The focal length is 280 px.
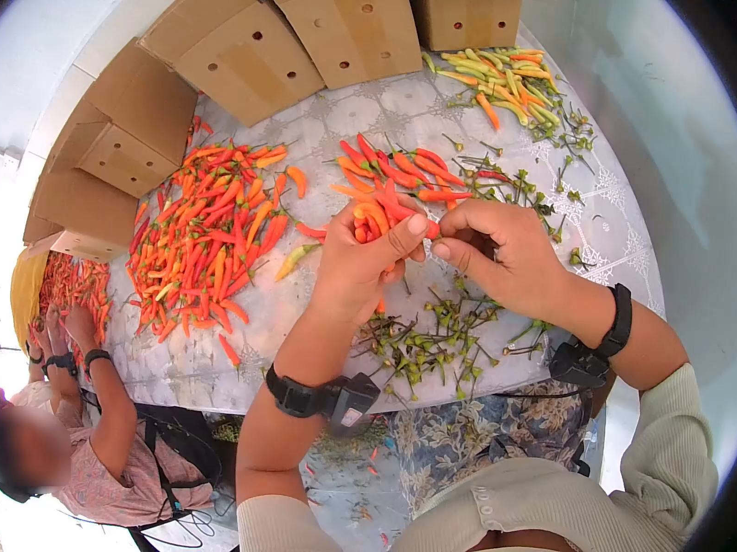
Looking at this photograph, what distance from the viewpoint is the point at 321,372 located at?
9.20 inches

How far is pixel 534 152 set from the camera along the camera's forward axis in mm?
278

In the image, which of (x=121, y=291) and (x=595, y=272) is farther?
(x=121, y=291)

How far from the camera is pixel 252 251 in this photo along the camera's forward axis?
335 millimetres

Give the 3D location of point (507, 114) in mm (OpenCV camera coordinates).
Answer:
(186, -210, 293)

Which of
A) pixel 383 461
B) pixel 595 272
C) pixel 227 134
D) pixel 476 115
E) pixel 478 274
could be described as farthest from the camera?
pixel 383 461

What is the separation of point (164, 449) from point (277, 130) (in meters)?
0.77

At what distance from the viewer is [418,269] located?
0.29m

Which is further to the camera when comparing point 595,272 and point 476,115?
point 476,115

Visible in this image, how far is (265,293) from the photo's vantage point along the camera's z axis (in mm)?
328

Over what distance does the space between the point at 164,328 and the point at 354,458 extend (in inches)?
35.50

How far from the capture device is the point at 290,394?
0.23 metres

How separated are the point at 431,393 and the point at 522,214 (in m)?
0.19

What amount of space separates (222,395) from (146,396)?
8.35 inches

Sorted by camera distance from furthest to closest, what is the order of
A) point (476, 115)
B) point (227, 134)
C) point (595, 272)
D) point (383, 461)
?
point (383, 461)
point (227, 134)
point (476, 115)
point (595, 272)

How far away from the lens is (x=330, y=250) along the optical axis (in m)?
0.22

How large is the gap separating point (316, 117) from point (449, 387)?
1.285 ft

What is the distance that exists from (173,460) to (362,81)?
0.91 metres

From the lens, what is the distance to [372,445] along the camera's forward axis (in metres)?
0.94

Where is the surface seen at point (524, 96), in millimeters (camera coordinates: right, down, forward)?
(214, -237, 277)

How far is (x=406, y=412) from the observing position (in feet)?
1.75

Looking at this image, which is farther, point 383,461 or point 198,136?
point 383,461

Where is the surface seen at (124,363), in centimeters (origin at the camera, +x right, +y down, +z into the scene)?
(-47.8, 17.3, 38.4)
